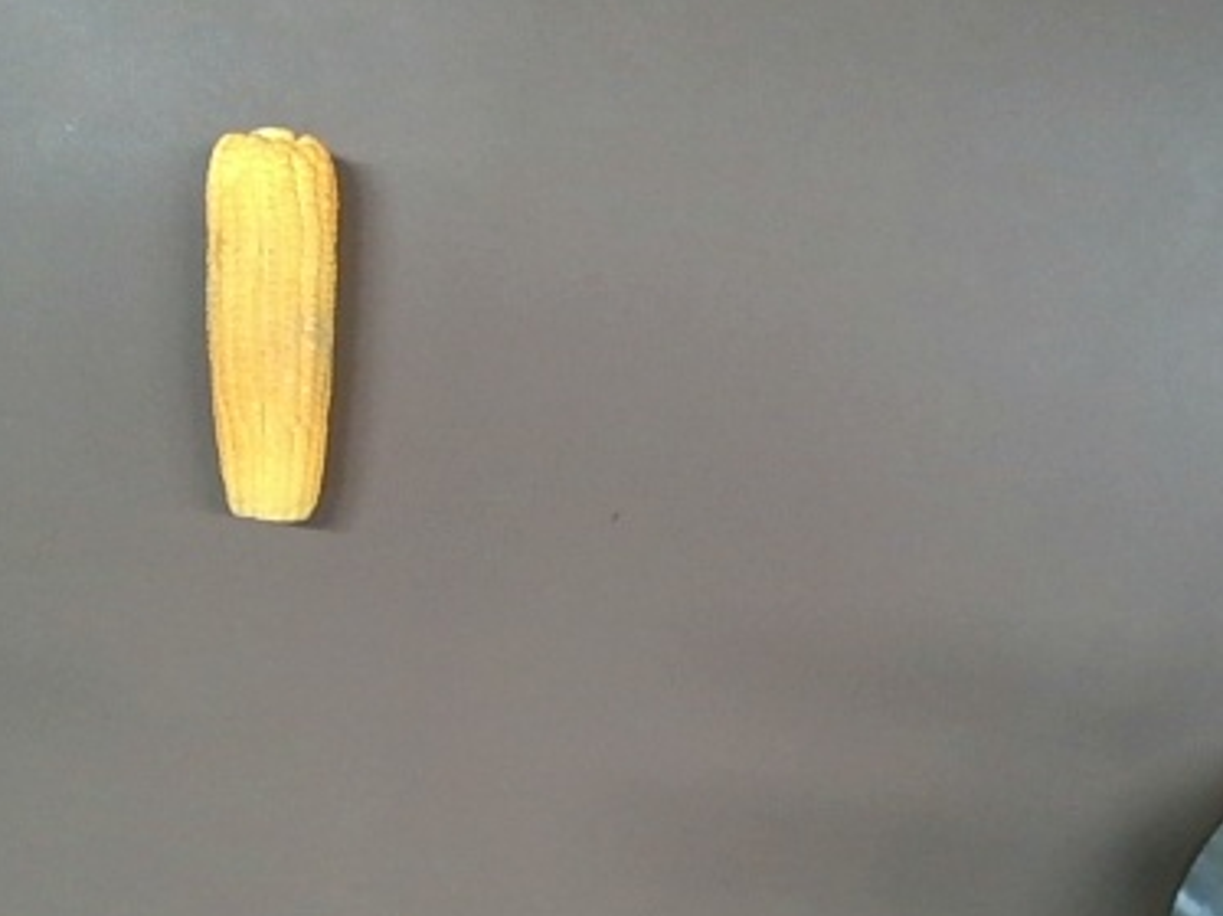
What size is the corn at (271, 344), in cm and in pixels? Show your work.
Real size ≈ 15.3 cm
Edges: (271, 129), (271, 518)
Size in the image = 518 - 129 = 389 px
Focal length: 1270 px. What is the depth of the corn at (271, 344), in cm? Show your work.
Depth = focal length × real size / size in the image = 1270 × 15.3 / 389 = 50.0 cm
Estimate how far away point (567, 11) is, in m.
0.510
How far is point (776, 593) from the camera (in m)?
0.559
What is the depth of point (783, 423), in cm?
54.3
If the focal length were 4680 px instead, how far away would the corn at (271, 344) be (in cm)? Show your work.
Depth = focal length × real size / size in the image = 4680 × 15.3 / 389 = 184.1 cm
